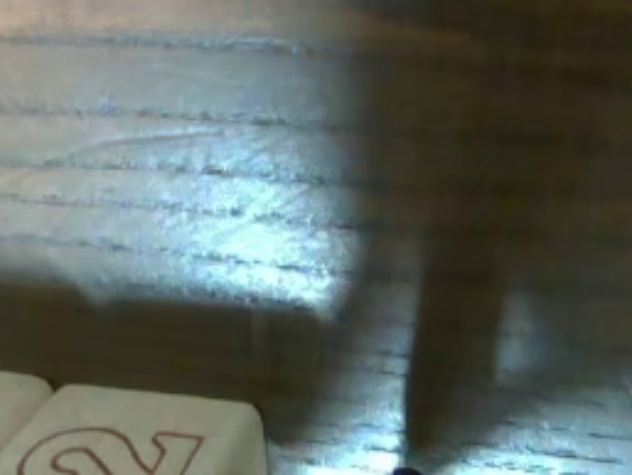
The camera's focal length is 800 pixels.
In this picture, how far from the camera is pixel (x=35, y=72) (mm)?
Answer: 91
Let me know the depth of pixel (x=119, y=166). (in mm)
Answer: 94
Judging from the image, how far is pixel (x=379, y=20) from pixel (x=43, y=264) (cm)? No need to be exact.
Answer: 5
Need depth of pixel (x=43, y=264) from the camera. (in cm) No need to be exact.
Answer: 10
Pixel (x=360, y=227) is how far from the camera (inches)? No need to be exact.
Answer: 4
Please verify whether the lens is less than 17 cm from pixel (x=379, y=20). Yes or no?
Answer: yes
